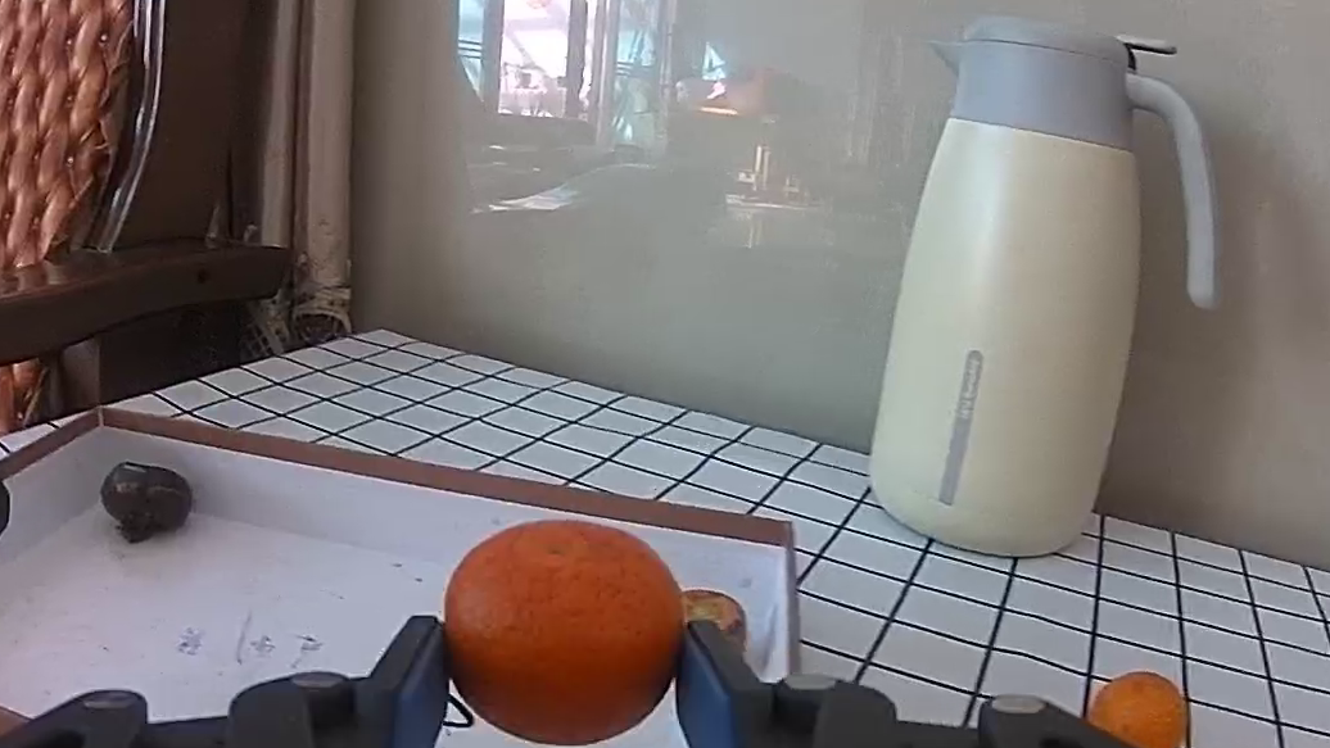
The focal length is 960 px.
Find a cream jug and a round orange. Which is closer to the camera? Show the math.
Cream jug: at (1018, 302), depth ~ 42.4 cm
Round orange: at (565, 631), depth ~ 13.3 cm
Depths: 13.3 < 42.4
Closer: round orange
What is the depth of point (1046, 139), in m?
0.405
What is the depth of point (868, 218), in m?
0.594
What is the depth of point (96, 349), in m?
0.655
